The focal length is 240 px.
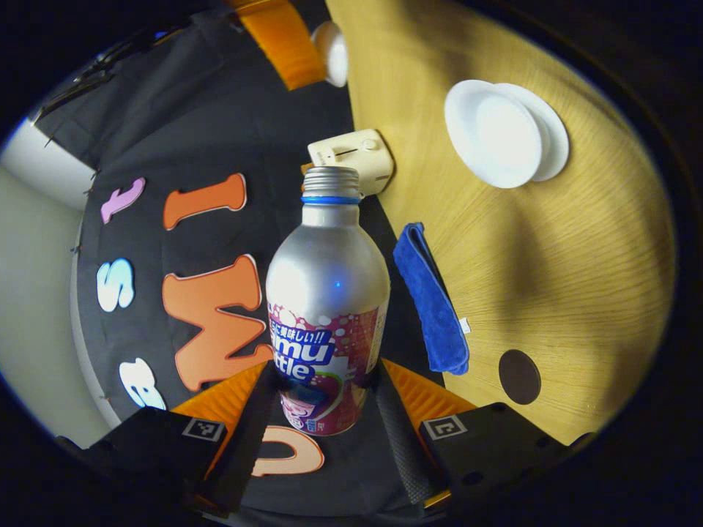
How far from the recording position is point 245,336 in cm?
48.1

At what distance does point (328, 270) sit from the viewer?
0.296ft

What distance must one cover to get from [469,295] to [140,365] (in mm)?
937

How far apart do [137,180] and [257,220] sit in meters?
0.558

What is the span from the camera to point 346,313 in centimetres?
9.2

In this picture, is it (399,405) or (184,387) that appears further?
(184,387)

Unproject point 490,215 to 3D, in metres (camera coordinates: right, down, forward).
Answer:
(0.160, -0.062, 0.229)

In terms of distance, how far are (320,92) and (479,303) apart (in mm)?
725

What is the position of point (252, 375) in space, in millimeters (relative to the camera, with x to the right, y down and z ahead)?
(-54, 72, 108)

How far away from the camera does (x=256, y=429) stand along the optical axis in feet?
0.239

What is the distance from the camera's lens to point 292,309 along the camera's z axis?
92mm

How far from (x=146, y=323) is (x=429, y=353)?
0.799 m

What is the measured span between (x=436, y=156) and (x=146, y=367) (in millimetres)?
970

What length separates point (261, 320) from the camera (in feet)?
1.630

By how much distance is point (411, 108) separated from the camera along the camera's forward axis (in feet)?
0.911

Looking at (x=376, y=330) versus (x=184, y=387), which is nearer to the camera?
(x=376, y=330)

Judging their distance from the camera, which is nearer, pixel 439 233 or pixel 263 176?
pixel 439 233

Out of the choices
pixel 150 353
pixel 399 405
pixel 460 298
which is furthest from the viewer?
pixel 150 353

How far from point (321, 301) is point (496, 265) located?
245 millimetres

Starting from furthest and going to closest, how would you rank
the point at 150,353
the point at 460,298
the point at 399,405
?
1. the point at 150,353
2. the point at 460,298
3. the point at 399,405

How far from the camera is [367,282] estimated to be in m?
0.095

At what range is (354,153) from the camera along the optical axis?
0.410 metres

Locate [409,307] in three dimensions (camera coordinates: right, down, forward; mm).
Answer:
(142, 117, 543)
